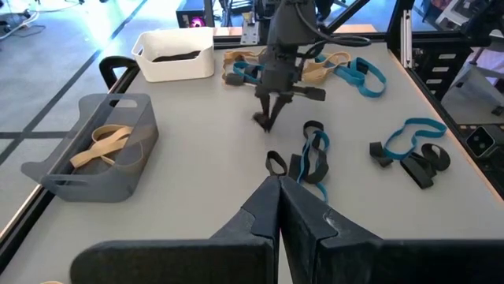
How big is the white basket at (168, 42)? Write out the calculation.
Actual size: about 18.7 cm
Opposite edges: (134, 57), (213, 51)
Size in pixels = sqrt((213 - 134)^2 + (57 - 51)^2) = 79 px
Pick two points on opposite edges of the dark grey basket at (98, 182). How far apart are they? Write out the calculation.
Actual size: about 21.3 cm
Opposite edges: (61, 197), (149, 99)
Size in pixels = sqrt((149 - 61)^2 + (197 - 99)^2) = 132 px
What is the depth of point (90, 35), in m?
3.029
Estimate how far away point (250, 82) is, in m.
0.591
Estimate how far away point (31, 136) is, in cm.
180.3
